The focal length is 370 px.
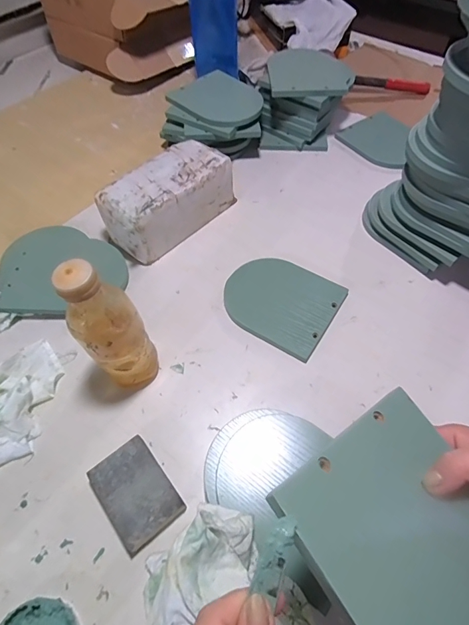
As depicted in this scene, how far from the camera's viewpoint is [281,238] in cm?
65.9

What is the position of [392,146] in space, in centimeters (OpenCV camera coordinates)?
(33.8, -35.2, 77.3)

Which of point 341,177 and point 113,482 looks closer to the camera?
point 113,482

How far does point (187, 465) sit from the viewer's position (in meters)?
0.449

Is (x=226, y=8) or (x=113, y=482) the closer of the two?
(x=113, y=482)

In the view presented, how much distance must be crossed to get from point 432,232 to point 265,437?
39.1 centimetres

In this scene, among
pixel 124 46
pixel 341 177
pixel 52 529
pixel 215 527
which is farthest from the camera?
pixel 124 46

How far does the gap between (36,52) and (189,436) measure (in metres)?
1.199

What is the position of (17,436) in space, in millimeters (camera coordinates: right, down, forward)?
(-259, 150, 459)

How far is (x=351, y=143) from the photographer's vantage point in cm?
80.2

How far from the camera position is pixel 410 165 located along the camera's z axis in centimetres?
50.8

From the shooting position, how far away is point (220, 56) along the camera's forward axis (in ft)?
3.033

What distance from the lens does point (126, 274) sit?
61.9 cm

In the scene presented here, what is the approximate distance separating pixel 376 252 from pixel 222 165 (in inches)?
11.95

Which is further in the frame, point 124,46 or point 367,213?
point 124,46

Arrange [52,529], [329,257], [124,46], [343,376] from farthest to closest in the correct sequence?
1. [124,46]
2. [329,257]
3. [343,376]
4. [52,529]

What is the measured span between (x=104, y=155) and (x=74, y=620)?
786mm

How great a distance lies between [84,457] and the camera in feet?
1.497

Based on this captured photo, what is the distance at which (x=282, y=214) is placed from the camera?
27.69 inches

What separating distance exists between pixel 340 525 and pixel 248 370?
0.308 metres

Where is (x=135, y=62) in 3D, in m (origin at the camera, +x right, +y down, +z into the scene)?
(-0.229, -0.587, 0.891)

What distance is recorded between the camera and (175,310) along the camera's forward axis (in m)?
0.582

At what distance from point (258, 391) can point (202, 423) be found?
84mm
